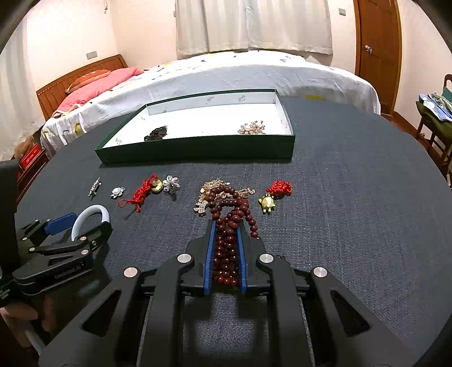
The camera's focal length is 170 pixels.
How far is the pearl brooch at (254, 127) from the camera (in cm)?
25.5
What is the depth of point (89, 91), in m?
0.87
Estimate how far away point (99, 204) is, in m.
0.20
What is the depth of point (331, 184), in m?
0.18
